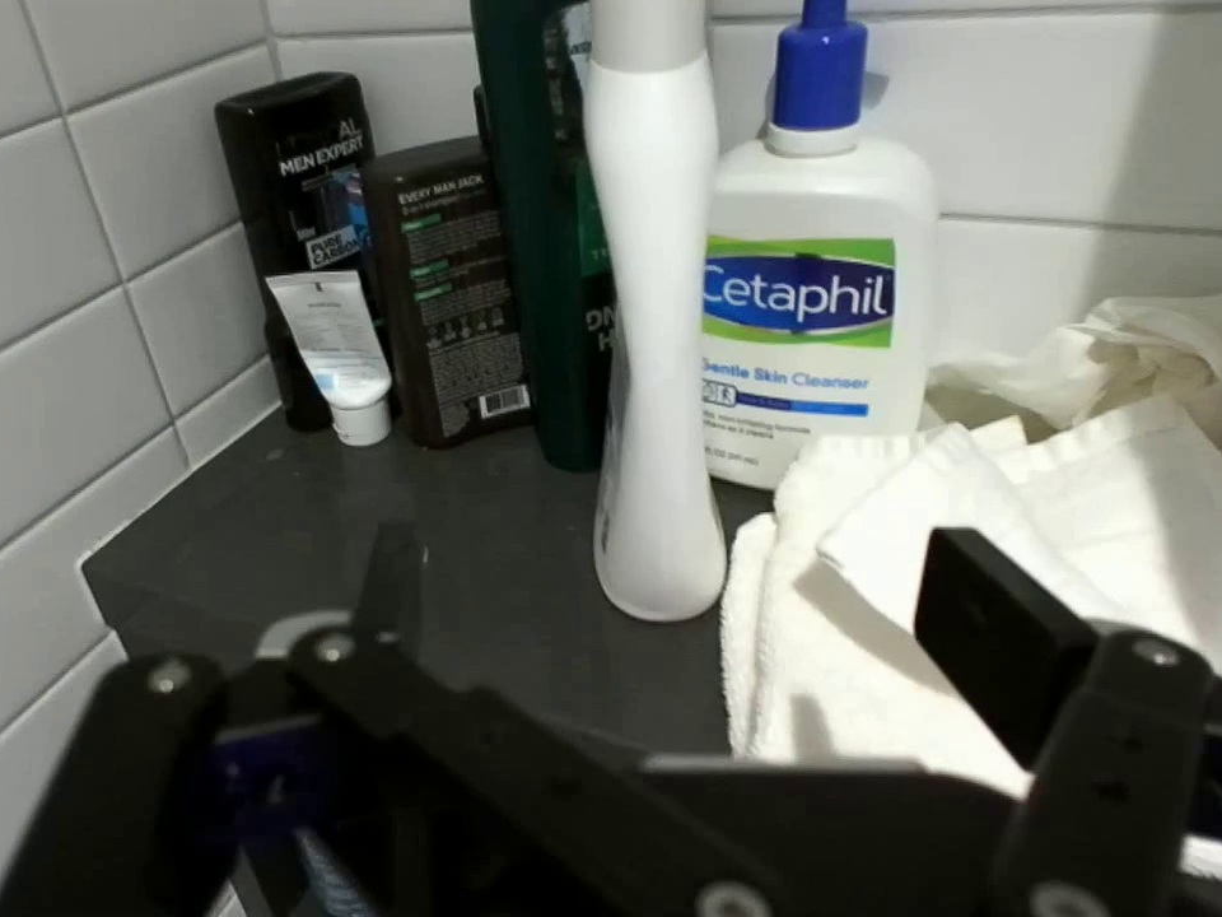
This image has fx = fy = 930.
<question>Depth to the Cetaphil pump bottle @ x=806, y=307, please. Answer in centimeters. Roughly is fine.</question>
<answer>35</answer>
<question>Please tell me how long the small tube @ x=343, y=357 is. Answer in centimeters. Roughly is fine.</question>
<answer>9</answer>
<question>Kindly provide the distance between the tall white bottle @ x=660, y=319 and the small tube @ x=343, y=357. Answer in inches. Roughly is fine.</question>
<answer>9</answer>
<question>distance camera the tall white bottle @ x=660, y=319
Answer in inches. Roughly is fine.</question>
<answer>11</answer>
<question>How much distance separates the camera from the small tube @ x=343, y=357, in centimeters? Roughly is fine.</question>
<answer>45</answer>
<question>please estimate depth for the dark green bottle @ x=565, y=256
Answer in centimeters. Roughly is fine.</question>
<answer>37</answer>
